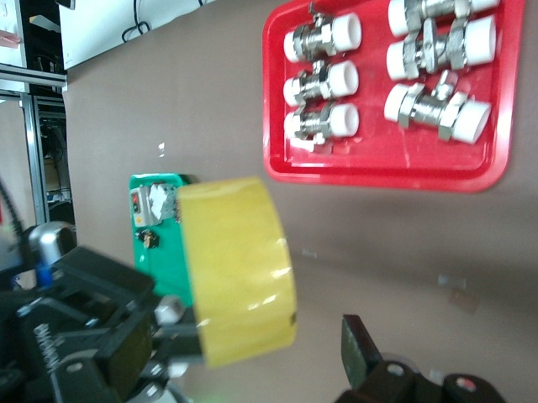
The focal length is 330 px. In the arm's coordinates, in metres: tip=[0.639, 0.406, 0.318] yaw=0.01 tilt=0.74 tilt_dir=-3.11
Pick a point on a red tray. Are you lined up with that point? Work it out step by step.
Red tray: at (385, 155)
Where the gripper would land, going straight down: (435, 225)
Error right in the image ≈ -0.064 m
Error up in the image ≈ 0.086 m
Image right, in the arm's axes = (cos(yaw), sin(yaw)) = (cos(0.01), sin(0.01)) = (1.000, 0.010)
Image up, in the arm's axes = (-sin(yaw), cos(yaw)) = (-0.010, 1.000)
Move = error right × image right + error up × image up = -0.064 × (1.000, 0.010) + 0.086 × (-0.010, 1.000) = (-0.065, 0.085) m
New position = tip + move = (0.639, 0.406) + (-0.065, 0.085) = (0.574, 0.491) m
Distance to move = √((-0.065)² + 0.085²) = 0.107 m
Lined up (within 0.02 m)? 0.107 ≥ 0.02, so no
